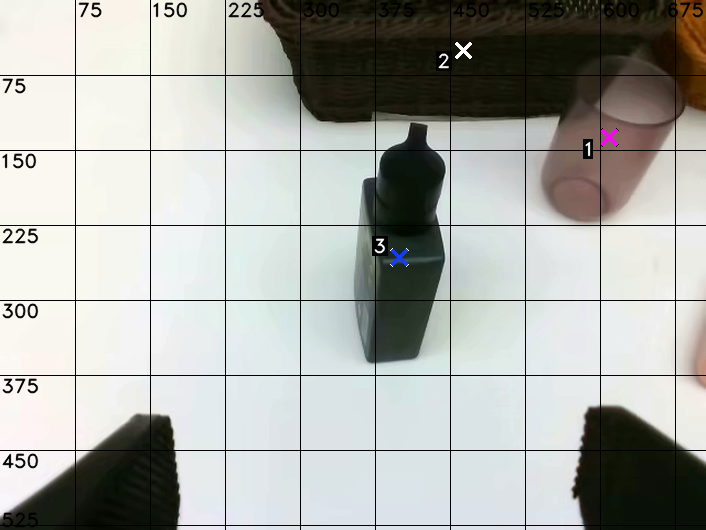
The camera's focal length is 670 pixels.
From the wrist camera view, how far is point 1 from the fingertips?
The Euclidean distance from the gripper fingertips to point 1 is 358 mm.
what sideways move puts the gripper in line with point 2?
For the fingers to line up with point 2, the hand should shift 74 mm to the right.
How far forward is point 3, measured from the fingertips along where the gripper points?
The remaining forward travel before the fingers are even with point 3 is 203 mm.
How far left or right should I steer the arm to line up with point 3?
Seen from the wrist camera, point 3 is offset from the fingertips by 18 mm to the right.
